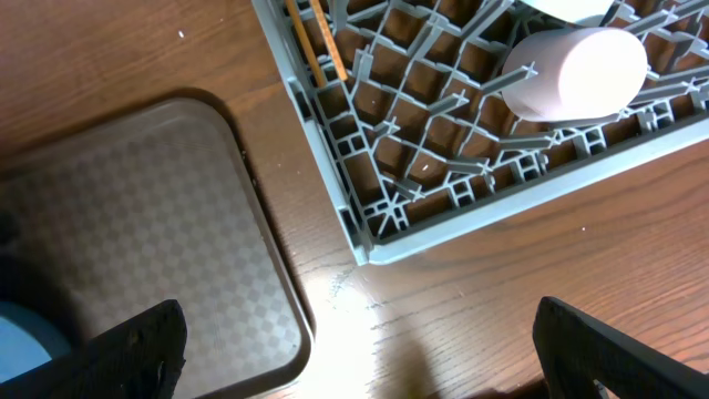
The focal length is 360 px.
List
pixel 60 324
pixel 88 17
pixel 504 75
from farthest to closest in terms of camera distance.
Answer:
pixel 60 324 > pixel 88 17 > pixel 504 75

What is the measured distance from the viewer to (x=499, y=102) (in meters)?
0.343

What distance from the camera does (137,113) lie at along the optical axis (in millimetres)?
339

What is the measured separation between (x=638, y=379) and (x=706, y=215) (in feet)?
1.422

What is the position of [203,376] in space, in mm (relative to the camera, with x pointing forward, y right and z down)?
(373, -155, 186)

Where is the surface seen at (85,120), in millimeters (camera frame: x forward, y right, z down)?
(342, -255, -75)

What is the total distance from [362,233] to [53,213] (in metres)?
0.305

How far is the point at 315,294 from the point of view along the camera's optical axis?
36.6cm

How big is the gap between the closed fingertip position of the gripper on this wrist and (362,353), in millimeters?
307

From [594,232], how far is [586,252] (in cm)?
2.2

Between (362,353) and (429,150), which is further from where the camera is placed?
(362,353)

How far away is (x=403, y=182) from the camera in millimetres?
342

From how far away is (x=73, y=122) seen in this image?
13.47 inches

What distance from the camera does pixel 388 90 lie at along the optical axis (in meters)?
0.330

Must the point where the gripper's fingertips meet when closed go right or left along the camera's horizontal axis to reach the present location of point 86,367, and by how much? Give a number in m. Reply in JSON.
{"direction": "left", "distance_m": 0.047}

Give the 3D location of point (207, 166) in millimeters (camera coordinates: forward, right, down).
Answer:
(348, -139, -30)

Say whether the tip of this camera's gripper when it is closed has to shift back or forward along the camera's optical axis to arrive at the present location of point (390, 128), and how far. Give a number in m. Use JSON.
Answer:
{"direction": "forward", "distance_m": 0.227}

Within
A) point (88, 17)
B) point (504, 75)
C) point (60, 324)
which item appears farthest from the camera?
point (60, 324)

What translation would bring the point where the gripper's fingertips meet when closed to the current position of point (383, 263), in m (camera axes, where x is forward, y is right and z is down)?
(0.240, 0.030, 0.026)

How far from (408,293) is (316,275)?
0.096m

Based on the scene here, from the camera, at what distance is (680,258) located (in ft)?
1.204

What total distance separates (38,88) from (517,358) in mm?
548

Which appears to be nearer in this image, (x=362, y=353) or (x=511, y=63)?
(x=511, y=63)

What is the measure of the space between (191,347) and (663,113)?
0.516m

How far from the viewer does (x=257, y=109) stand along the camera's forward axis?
13.54 inches

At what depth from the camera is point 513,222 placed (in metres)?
0.360

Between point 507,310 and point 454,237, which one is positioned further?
point 507,310
